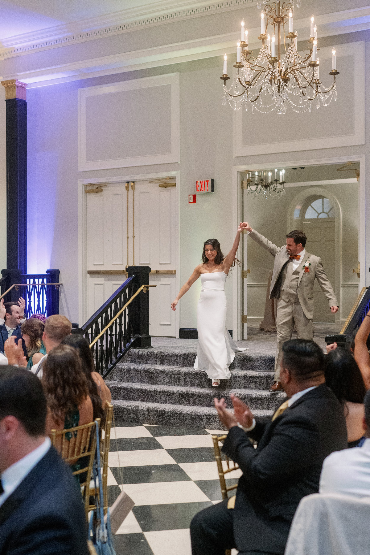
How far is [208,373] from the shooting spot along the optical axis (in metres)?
5.55

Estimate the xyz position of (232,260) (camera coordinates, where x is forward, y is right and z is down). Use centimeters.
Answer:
(571, 51, -19)

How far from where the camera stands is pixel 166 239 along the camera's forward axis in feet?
25.6

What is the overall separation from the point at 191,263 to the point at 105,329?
2053mm

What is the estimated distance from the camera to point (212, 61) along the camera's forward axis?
7.30 metres

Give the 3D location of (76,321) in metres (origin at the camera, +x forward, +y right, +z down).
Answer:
(8.41, -1.74, 0.71)

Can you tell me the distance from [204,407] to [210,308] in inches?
41.0

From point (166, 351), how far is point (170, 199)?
8.34ft

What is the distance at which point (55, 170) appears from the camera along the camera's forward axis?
8594 millimetres

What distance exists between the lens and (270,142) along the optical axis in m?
6.96

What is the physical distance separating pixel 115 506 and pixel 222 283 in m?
3.38

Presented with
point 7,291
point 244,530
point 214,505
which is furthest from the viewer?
point 7,291

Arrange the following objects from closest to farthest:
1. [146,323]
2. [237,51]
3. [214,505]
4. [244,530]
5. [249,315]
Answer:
1. [244,530]
2. [214,505]
3. [237,51]
4. [146,323]
5. [249,315]

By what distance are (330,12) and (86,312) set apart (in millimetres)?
5411

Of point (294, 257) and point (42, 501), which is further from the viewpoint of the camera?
point (294, 257)

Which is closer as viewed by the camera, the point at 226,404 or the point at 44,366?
the point at 44,366

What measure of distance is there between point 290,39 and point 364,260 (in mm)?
2773

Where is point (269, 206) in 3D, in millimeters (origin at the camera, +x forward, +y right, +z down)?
(10984, 1775, -1492)

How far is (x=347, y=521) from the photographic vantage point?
4.46 ft

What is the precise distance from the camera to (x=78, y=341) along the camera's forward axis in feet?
9.08

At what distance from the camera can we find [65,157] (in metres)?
8.52

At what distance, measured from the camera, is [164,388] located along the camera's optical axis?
18.6 ft

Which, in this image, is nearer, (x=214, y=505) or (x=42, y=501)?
(x=42, y=501)
